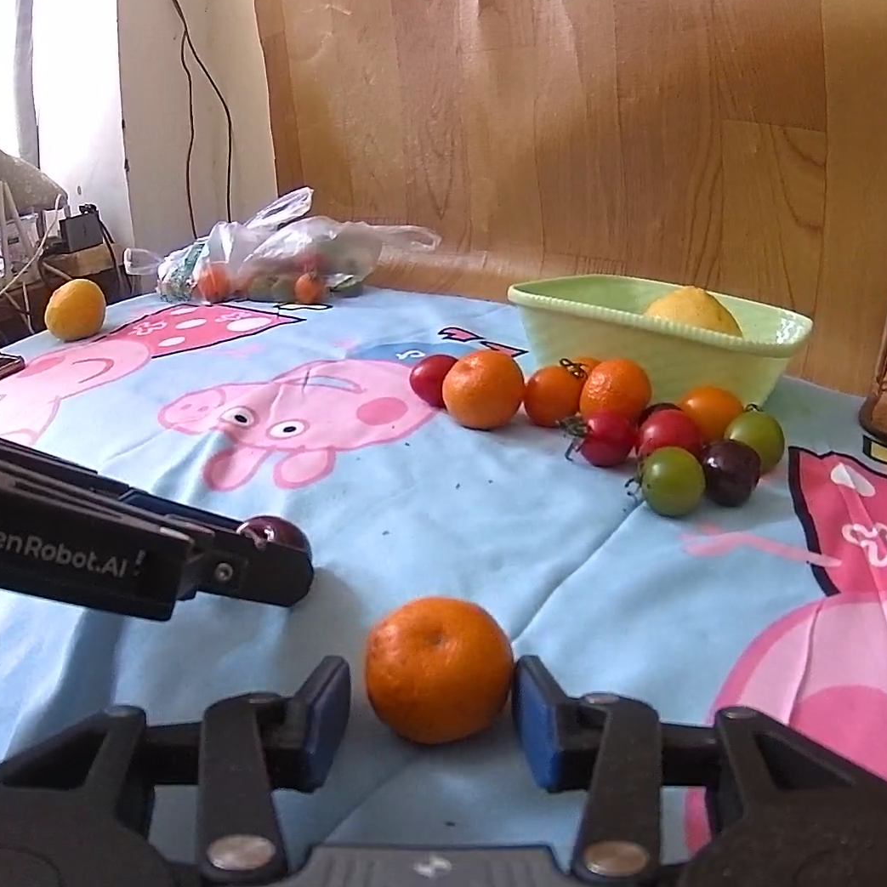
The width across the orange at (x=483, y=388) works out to 4.0 cm.
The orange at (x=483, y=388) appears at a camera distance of 29.4 cm.
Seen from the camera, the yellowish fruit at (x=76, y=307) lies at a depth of 52.5 cm.
